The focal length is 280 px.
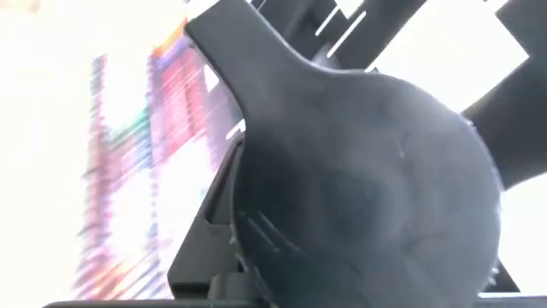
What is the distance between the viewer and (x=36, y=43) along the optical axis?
717 mm

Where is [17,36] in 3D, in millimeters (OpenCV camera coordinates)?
(-652, -299, 712)

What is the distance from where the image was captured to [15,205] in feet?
1.74

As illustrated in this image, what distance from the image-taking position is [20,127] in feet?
1.97

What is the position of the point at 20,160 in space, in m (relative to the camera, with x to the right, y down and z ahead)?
(-0.519, 0.015, 0.572)

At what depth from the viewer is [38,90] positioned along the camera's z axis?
0.66 metres

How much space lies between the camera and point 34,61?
689 millimetres

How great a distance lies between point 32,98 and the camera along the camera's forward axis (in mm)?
642

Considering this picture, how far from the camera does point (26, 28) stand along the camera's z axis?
2.389 ft

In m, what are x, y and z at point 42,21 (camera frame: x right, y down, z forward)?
(-0.624, -0.356, 0.753)

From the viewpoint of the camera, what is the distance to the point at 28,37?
0.72m

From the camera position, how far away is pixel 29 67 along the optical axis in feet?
2.23
